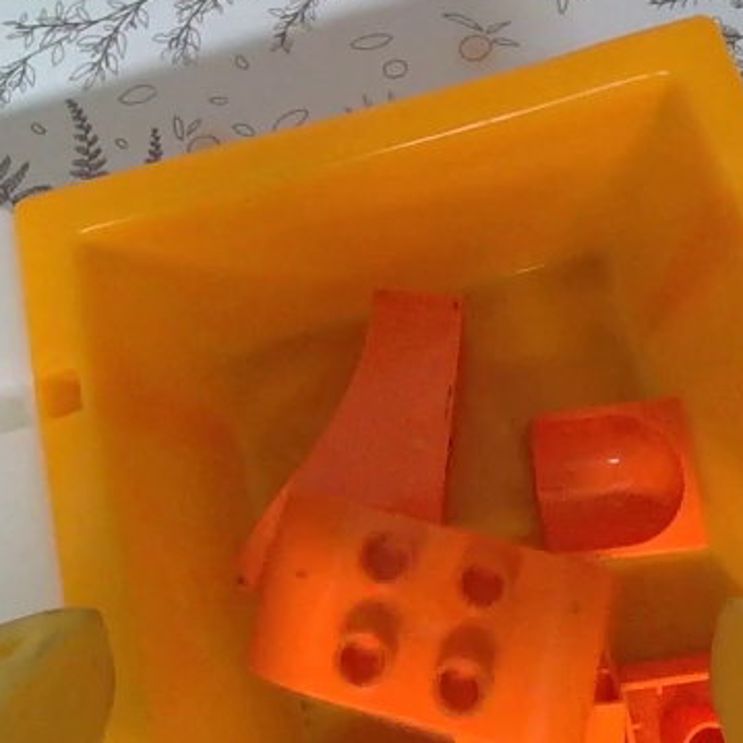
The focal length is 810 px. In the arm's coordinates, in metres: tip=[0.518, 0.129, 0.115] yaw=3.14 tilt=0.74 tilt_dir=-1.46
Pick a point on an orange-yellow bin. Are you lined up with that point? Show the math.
Orange-yellow bin: at (65, 522)
Going straight down, the gripper lands at: (436, 624)
Offset right in the picture: about -0.052 m
Offset up in the picture: about 0.016 m
Picture right, in the arm's axes = (cos(yaw), sin(yaw)) = (cos(3.14), sin(3.14)) = (-1.000, 0.002)
Picture up, in the arm's axes = (-sin(yaw), cos(yaw)) = (-0.002, -1.000)
Move = offset right * picture right + offset up * picture up = -0.052 * (-1.000, 0.002) + 0.016 * (-0.002, -1.000) = (0.052, -0.016) m
Goal = tip + move = (0.518, 0.129) + (0.052, -0.016) = (0.570, 0.113) m
Distance to move = sqrt(0.052^2 + (-0.016)^2) = 0.054 m
Lined up (within 0.02 m)? 0.054 >= 0.02, so no
